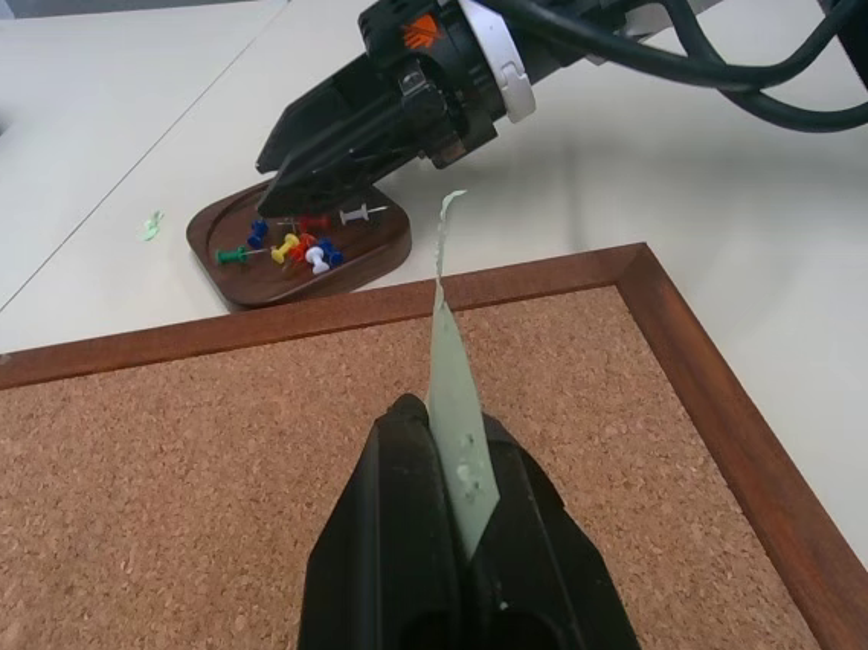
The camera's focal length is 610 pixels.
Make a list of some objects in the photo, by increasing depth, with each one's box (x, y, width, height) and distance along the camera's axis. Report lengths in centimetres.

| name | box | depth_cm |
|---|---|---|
| green paper scrap | [427, 191, 72, 367] | 8.2 |
| push pin | [317, 238, 26, 29] | 24.8 |
| push pin | [305, 246, 25, 29] | 25.0 |
| brown wooden tray | [186, 183, 226, 125] | 25.1 |
| push pin | [217, 246, 45, 18] | 26.1 |
| push pin | [278, 215, 52, 18] | 27.1 |
| push pin | [247, 220, 21, 29] | 27.2 |
| green paper scrap | [142, 211, 21, 30] | 31.7 |

